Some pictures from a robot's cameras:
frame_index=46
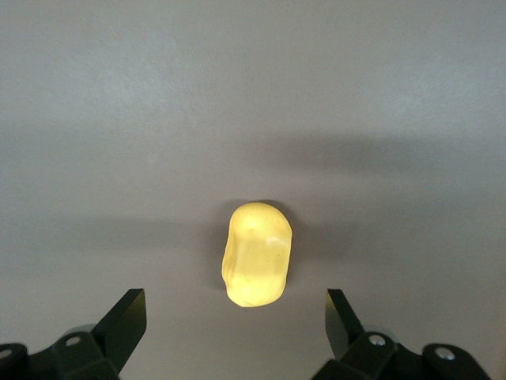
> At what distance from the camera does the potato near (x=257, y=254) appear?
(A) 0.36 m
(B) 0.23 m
(B) 0.23 m
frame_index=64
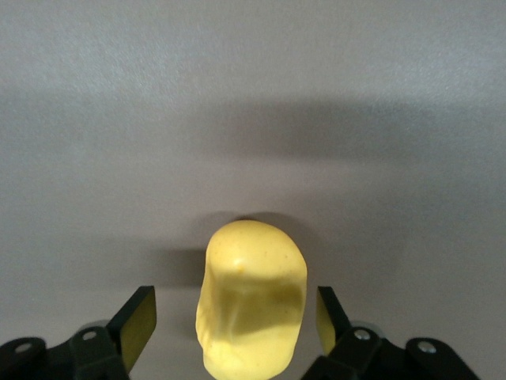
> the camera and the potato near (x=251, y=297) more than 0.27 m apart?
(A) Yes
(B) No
(B) No
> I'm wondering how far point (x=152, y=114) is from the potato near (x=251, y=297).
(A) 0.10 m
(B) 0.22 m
(A) 0.10 m
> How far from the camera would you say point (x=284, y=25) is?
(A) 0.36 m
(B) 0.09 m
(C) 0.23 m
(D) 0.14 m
(D) 0.14 m
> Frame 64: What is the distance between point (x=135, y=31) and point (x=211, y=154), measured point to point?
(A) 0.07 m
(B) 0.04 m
(A) 0.07 m
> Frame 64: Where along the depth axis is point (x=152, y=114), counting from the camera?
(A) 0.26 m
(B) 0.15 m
(B) 0.15 m
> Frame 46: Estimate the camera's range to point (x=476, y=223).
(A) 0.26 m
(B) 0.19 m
(A) 0.26 m
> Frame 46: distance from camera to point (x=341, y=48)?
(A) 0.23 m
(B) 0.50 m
(A) 0.23 m
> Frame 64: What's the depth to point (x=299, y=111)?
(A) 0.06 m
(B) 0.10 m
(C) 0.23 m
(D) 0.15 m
(D) 0.15 m
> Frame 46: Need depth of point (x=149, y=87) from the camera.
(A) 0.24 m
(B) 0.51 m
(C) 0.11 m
(A) 0.24 m
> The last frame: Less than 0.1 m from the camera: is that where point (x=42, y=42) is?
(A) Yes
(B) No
(B) No
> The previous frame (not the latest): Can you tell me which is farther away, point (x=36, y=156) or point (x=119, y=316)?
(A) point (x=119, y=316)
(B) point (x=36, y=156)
(B) point (x=36, y=156)
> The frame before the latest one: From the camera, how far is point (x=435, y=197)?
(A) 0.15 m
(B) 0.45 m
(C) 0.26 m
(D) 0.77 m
(C) 0.26 m
